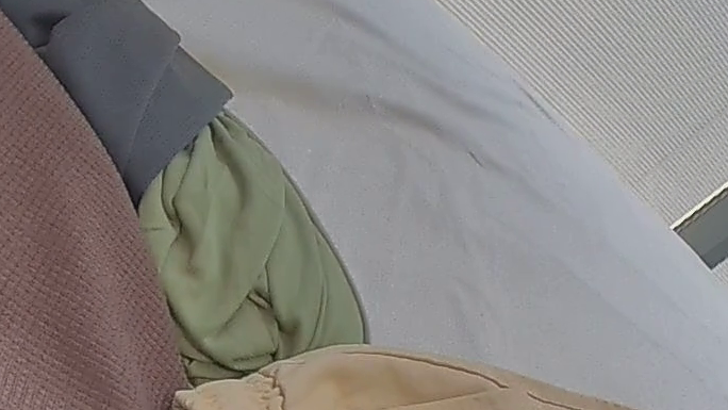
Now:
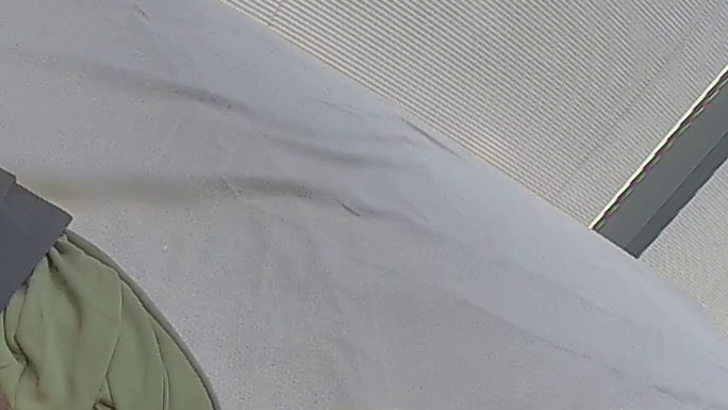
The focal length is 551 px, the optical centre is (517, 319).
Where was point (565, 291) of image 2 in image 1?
[653, 286]
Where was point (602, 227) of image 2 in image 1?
[683, 232]
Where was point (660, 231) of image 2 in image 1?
out of view
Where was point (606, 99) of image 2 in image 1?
[713, 105]
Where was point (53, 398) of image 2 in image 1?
[206, 276]
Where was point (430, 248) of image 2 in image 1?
[543, 214]
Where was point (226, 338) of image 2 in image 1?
[365, 256]
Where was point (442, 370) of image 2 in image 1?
[554, 336]
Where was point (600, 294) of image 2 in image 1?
[682, 297]
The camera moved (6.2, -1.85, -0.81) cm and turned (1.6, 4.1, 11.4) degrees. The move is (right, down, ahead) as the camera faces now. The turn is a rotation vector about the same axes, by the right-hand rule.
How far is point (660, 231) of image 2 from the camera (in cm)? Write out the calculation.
In image 1: out of view, so can't triangulate
Estimated depth: about 153.6 cm
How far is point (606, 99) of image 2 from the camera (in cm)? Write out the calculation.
In image 1: (713, 105)
Lens distortion: too large to triangulate
Estimated depth: about 137.2 cm
